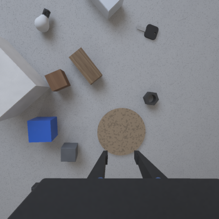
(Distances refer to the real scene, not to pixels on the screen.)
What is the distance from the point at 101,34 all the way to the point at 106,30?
12mm

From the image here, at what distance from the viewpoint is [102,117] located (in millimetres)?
281

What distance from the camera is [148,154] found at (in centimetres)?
30.3

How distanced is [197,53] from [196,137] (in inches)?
7.11

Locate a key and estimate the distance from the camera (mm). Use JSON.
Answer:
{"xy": [149, 31], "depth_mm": 266}

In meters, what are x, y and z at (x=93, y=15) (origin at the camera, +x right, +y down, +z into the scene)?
(-0.030, -0.177, 0.257)

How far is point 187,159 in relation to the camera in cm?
31.2

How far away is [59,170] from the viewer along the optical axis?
291 mm

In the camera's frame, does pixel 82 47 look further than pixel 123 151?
No

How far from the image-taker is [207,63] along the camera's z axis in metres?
0.287

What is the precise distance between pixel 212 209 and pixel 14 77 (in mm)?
248

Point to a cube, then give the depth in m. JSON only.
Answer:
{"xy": [69, 152], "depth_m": 0.258}

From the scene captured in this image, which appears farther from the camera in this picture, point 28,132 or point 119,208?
point 28,132

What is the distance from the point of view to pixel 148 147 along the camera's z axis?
0.300 meters

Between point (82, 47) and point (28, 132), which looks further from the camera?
point (82, 47)

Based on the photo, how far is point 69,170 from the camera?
292 mm

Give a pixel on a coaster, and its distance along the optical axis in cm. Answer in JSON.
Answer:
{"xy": [121, 131], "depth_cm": 28.6}

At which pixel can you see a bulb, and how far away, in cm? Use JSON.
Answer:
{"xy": [43, 21], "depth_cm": 23.1}

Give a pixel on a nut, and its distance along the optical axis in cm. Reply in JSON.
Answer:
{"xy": [154, 100], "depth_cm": 28.1}

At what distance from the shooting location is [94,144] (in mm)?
289

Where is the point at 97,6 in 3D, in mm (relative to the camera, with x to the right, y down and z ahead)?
(-21, -188, 247)

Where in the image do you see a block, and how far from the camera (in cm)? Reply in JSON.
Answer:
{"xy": [85, 66], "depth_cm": 24.6}

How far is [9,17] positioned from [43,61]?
0.092 metres
